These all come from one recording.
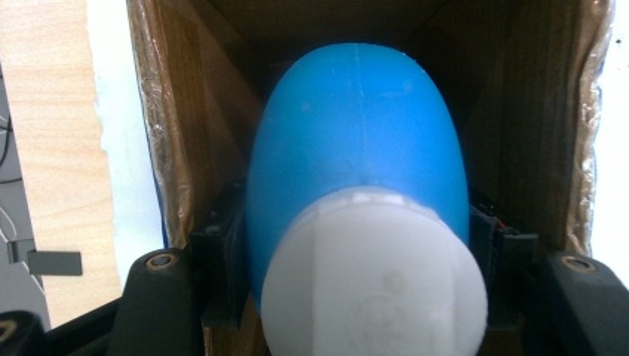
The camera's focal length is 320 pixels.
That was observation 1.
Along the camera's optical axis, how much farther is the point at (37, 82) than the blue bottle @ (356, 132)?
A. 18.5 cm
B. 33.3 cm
A
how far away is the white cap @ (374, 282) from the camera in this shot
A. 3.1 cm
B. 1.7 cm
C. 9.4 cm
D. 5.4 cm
D
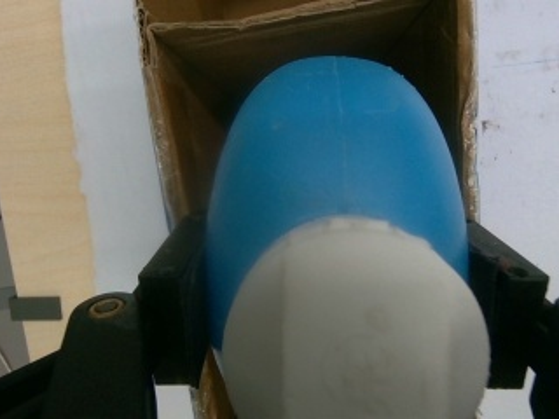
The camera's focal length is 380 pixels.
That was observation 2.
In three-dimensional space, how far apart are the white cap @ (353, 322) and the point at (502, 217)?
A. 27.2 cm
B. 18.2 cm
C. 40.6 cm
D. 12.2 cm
A
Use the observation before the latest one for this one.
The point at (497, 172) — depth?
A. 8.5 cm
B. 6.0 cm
A
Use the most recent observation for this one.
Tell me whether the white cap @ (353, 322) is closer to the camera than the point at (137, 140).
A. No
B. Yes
B
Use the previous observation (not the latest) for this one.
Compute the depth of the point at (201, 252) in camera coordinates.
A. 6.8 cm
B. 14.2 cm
A
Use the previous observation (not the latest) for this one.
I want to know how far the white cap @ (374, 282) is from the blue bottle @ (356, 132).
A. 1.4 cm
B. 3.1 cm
B
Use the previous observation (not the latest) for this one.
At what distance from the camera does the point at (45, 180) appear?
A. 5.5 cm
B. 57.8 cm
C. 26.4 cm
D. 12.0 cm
C
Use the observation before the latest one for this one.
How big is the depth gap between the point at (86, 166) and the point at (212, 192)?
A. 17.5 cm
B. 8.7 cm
A
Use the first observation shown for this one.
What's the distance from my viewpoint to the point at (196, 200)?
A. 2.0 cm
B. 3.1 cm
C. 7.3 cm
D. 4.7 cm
C
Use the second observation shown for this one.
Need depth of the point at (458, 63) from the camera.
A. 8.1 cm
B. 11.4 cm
B
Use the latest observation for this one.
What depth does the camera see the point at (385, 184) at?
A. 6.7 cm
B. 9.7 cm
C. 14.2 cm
A
